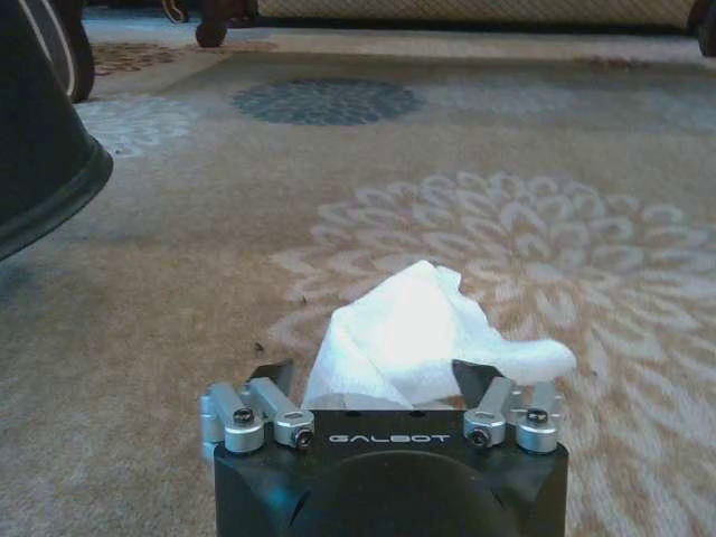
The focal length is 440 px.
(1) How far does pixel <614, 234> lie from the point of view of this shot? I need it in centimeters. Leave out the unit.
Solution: 42.6
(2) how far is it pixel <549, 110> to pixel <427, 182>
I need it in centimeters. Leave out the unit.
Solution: 42.3
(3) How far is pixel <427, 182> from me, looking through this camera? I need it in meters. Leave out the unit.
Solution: 0.525
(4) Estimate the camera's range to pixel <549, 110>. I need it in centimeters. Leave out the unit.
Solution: 79.2
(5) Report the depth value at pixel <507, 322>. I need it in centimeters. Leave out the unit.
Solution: 31.9
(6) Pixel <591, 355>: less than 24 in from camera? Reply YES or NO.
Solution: YES
